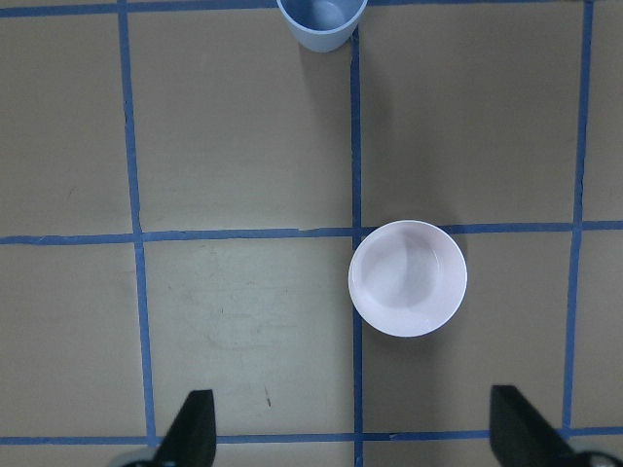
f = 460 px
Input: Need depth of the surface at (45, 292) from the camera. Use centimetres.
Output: 50.8 centimetres.
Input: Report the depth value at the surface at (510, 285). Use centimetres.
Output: 50.3 centimetres.
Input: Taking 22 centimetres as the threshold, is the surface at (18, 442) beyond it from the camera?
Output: Yep.
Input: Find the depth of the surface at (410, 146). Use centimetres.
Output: 48.3 centimetres.
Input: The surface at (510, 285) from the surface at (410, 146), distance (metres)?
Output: 0.190 metres.
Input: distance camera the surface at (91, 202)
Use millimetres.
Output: 493 millimetres.
